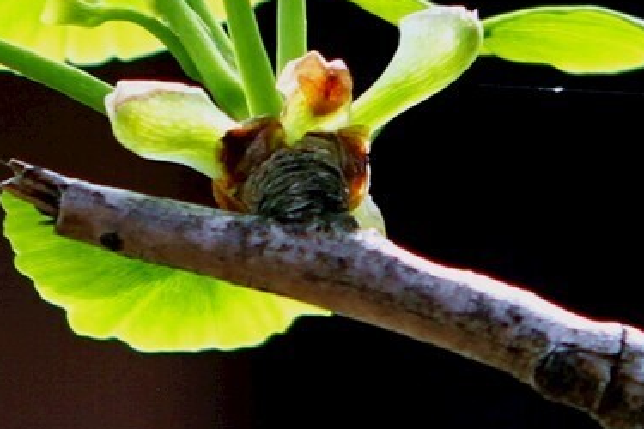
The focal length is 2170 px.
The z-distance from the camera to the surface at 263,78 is 142 millimetres.
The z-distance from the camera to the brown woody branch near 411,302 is 128 millimetres.
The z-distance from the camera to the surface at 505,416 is 229 millimetres.
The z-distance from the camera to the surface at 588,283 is 228 millimetres.
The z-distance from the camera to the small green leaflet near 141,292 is 164 millimetres.
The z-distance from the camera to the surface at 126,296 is 163 millimetres.
